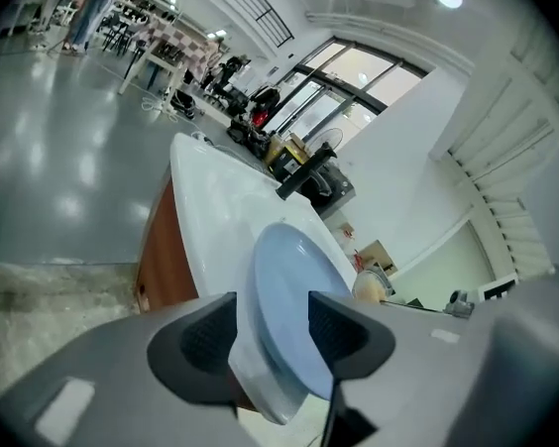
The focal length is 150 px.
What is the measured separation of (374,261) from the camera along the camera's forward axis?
7.159ft

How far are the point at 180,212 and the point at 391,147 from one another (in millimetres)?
3137

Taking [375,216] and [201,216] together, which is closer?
[201,216]

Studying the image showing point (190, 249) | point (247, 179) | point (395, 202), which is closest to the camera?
point (190, 249)

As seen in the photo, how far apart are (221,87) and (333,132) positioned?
3.064 meters

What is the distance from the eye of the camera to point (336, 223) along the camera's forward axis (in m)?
2.586

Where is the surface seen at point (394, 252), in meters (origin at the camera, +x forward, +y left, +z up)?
(2.086, -1.866, -0.463)

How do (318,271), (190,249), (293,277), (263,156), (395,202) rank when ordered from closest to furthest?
1. (190,249)
2. (293,277)
3. (318,271)
4. (395,202)
5. (263,156)

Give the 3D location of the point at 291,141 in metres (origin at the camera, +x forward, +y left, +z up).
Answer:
(2.940, -0.274, 1.741)

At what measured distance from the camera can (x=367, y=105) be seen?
2.507 meters

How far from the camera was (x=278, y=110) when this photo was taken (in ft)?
12.109

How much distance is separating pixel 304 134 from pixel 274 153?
1.320 m

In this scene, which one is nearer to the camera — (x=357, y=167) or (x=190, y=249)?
(x=190, y=249)

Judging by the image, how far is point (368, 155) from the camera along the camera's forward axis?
91.81 inches

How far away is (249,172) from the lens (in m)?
0.344

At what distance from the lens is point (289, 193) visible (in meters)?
0.431

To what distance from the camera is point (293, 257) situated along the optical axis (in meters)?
0.242

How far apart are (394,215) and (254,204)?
8.681ft

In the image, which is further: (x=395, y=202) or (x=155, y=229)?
(x=395, y=202)

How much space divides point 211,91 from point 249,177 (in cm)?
485.8

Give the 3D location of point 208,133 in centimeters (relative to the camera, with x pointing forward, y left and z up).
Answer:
(158.3, 87.0, 112.7)

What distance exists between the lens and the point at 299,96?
3.373m

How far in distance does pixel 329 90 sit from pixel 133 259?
469.5 cm
